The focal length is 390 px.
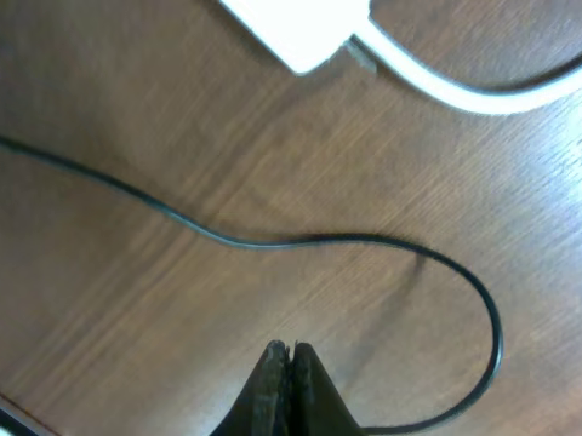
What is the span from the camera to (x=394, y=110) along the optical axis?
0.194 metres

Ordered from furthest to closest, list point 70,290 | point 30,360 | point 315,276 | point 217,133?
point 30,360
point 70,290
point 315,276
point 217,133

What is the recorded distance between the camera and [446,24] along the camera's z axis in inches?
7.01

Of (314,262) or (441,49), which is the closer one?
(441,49)

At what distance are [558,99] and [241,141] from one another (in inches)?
6.10

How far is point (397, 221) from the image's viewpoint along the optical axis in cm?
21.3

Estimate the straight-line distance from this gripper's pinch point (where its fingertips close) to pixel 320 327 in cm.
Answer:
15.2

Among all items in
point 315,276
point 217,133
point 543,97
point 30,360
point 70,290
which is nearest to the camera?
point 543,97

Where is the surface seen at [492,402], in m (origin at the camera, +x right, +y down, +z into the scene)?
(0.127, 0.116, 0.245)

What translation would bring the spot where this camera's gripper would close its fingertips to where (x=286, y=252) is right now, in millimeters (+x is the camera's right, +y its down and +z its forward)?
(-3, -15, 133)

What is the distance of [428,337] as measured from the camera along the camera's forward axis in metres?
0.235

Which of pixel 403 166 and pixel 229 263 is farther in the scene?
pixel 229 263

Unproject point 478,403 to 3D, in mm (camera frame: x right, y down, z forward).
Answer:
(118, 118, 246)

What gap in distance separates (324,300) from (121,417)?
0.613 feet

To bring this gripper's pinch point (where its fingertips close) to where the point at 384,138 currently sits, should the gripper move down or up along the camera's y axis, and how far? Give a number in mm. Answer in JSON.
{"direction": "up", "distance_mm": 75}

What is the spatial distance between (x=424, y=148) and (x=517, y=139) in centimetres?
4.4

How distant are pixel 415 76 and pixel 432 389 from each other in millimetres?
190

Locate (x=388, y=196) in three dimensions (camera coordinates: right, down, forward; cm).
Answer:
(5.2, -1.1, 20.9)

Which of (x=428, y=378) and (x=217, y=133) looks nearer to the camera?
(x=217, y=133)

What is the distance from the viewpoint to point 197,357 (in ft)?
0.866

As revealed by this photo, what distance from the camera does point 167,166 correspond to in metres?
0.221

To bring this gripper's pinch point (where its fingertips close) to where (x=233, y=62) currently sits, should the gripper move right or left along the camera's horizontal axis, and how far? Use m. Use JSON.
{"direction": "left", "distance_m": 0.029}

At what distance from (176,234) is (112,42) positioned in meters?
0.108

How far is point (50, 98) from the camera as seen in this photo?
0.218 meters

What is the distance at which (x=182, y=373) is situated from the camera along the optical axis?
0.888 ft

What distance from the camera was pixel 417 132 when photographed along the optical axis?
196 millimetres

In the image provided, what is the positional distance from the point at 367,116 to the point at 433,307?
11.6 cm
